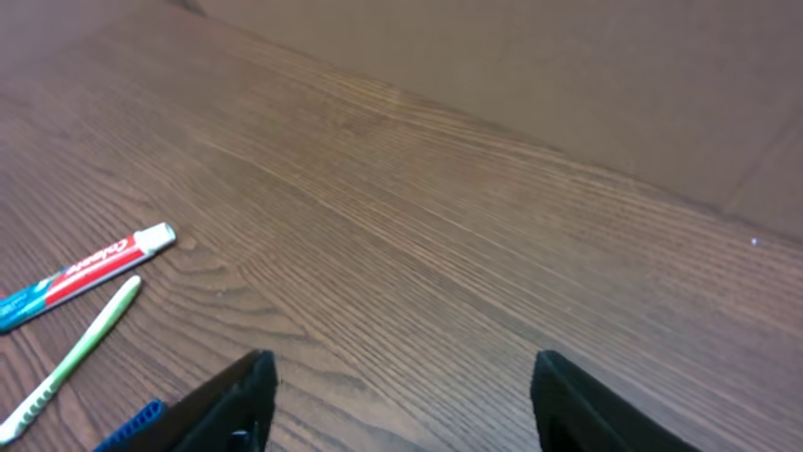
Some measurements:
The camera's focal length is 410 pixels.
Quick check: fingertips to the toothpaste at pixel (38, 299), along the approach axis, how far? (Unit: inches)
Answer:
Around 6.9 in to go.
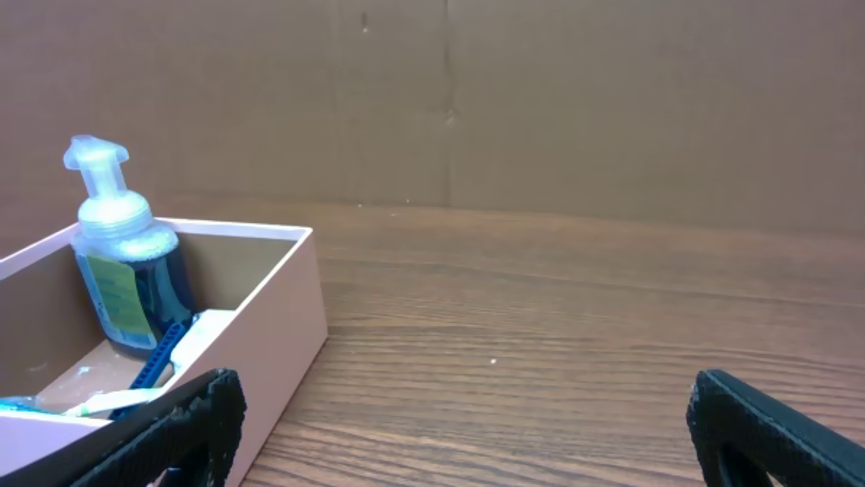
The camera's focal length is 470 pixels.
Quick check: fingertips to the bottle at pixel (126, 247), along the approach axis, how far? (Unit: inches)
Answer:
Around 8.6 in to go.
